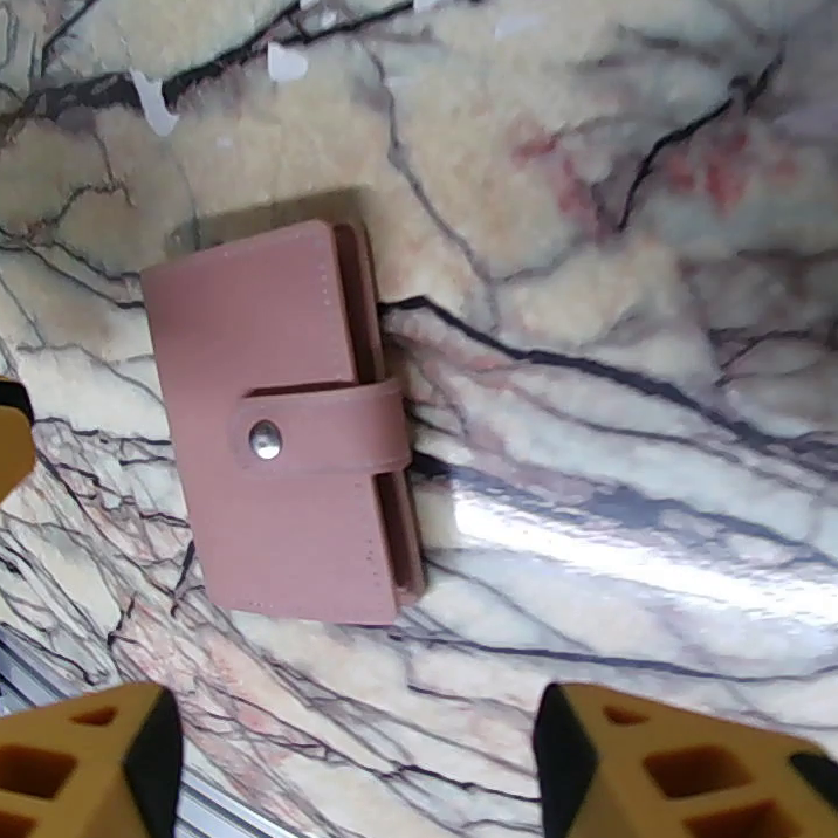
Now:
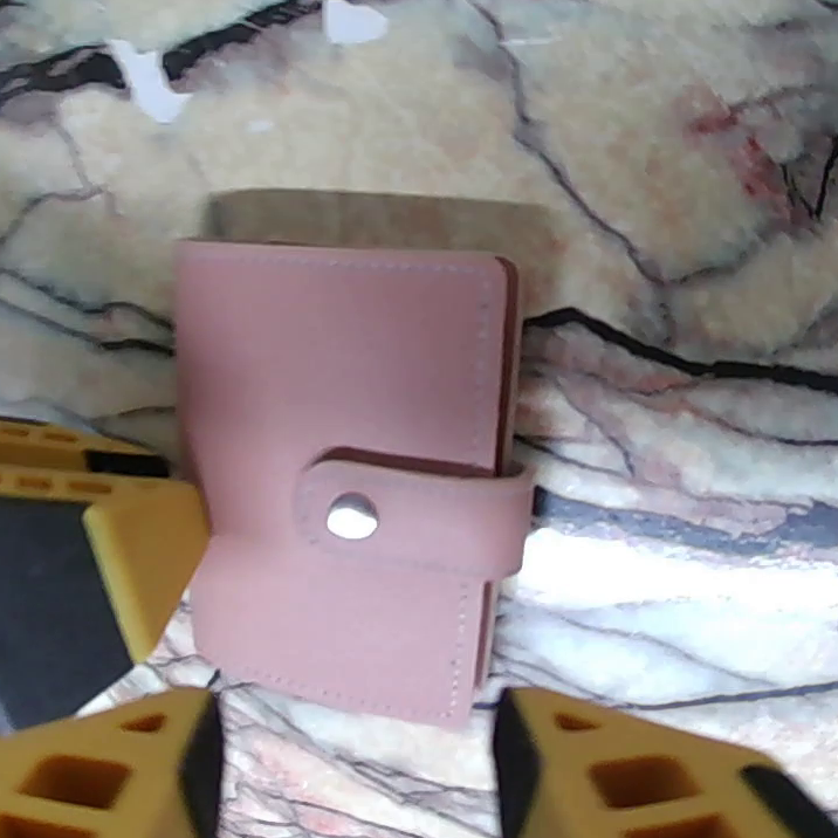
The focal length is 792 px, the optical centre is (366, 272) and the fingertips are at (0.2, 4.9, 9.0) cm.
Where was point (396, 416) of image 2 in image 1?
[284, 353]
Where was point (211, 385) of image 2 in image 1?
[172, 336]
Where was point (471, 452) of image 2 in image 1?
[335, 372]
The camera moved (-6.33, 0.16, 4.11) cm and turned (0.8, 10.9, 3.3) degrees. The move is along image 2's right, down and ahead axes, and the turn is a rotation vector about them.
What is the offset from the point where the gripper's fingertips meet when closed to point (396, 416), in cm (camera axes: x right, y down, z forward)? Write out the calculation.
Same point in image 1: (284, 353)
Lens distortion: small
Without the rotation = (284, 353) rotated by (-0.8, -10.9, -3.3) degrees = (132, 377)
Disparity in x = 132 - 396 = -264 px
Pixels from centre = 132 - 366 = -234 px
Depth = (focal length × move right - pixels from centre × move ahead) / disparity = (792 × (-6.33) - (-234) × 4.11) / (-264) = (-5013.36 - (-961.74)) / (-264) = -4051.62 / (-264) = 15.3 cm
Right of the camera = (x - centre x) × depth / focal length = (396 - 366) × 15.3 / 792 = 0.6 cm
Down from the camera = (y - centre y) × depth / focal length = (416 - 272) × 15.3 / 792 = 2.8 cm
Offset = (right, down, depth) - fingertips = (0.6, 2.8, 15.3) - (0.2, 4.9, 9.0) = (0.4, -2.1, 6.3) cm
Is that point where the fingertips would close? no
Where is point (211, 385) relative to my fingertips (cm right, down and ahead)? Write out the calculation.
Same point in image 1: (172, 336)
Lens distortion: small
Without the rotation = (172, 336) rotated by (-0.8, -10.9, -3.3) degrees = (7, 368)
Disparity in x = 7 - 211 = -204 px
Pixels from centre = 7 - 366 = -359 px
Depth = (focal length × move right - pixels from centre × move ahead) / disparity = (792 × (-6.33) - (-359) × 4.11) / (-204) = (-5013.36 - (-1475.49)) / (-204) = -3537.87 / (-204) = 17.3 cm
Right of the camera = (x - centre x) × depth / focal length = (211 - 366) × 17.3 / 792 = -3.4 cm
Down from the camera = (y - centre y) × depth / focal length = (385 - 272) × 17.3 / 792 = 2.5 cm
Offset = (right, down, depth) - fingertips = (-3.4, 2.5, 17.3) - (0.2, 4.9, 9.0) = (-3.6, -2.4, 8.3) cm
Is that point where the fingertips would close? no
